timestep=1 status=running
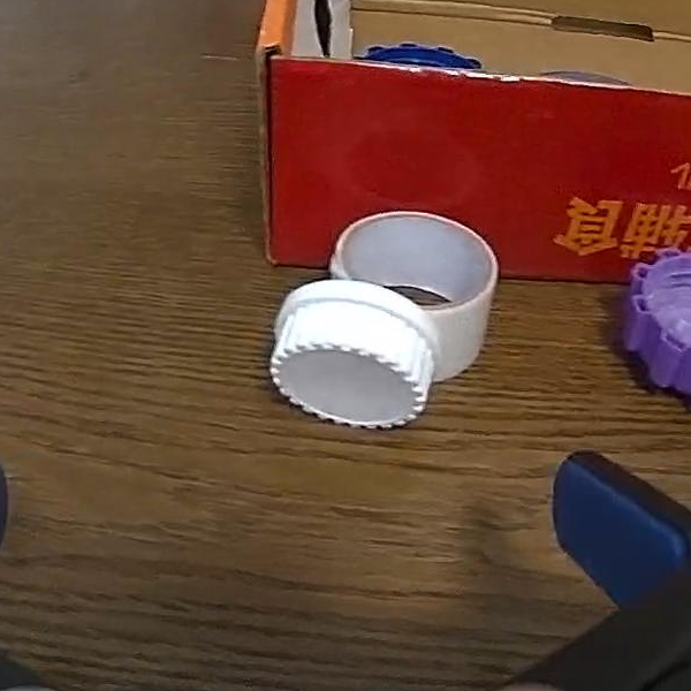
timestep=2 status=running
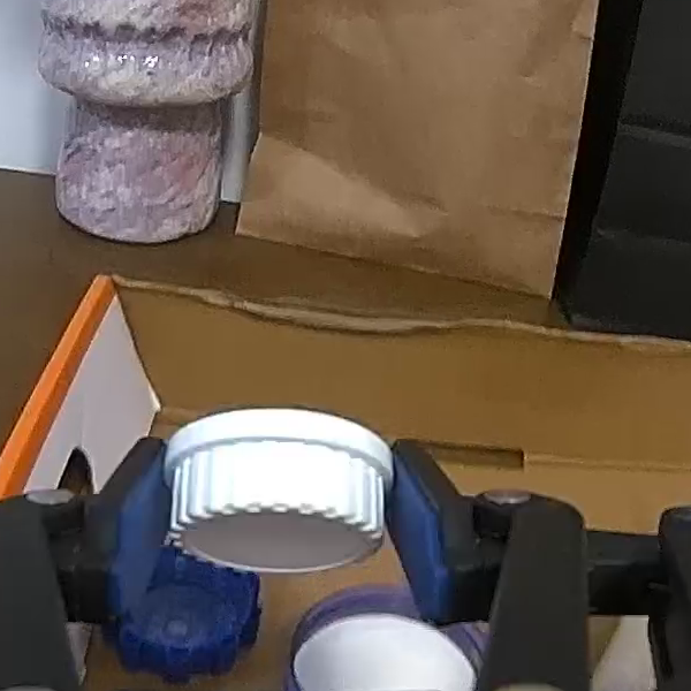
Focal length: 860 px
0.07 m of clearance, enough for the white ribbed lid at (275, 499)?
yep

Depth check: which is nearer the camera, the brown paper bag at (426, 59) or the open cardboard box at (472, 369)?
open cardboard box

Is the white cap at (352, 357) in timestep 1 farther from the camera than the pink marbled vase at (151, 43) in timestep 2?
nope

